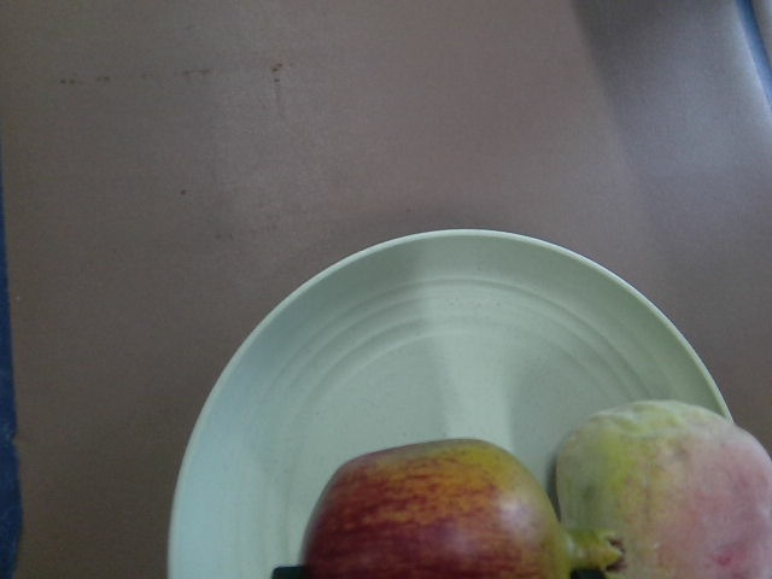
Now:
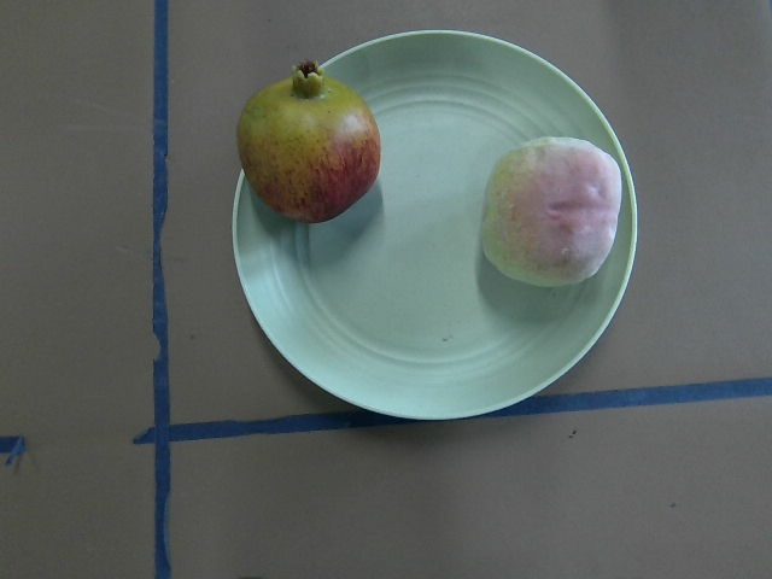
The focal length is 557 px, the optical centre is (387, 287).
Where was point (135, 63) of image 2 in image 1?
out of view
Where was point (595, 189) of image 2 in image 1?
[767, 511]
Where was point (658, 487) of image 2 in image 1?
out of view
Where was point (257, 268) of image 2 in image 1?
out of view
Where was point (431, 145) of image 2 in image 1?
[455, 384]
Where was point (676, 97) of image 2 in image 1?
[727, 292]
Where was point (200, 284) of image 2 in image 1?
out of view
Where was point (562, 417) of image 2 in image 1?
out of view
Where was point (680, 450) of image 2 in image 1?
out of view
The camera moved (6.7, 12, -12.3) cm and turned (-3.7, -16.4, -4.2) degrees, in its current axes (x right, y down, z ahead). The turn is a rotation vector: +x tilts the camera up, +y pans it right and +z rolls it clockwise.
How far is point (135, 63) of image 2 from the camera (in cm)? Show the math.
In image 1: out of view, so can't triangulate
Depth by eye ≈ 38.1 cm
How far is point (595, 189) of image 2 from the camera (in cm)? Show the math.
In image 1: (767, 511)
Lens distortion: small
Corrected for the turn = (767, 511) rotated by (3.7, 16.4, 4.2) degrees = (1025, 569)
Parallax in x = 1025 - 595 = 430 px
Pixels from centre = 1025 - 387 = 638 px
Depth = (focal length × move right - pixels from centre × move ahead) / parallax = (557 × 6.7 - 638 × (-12.3)) / 430 = (3731.9 - (-7847.4)) / 430 = 11579.3 / 430 = 26.9 cm
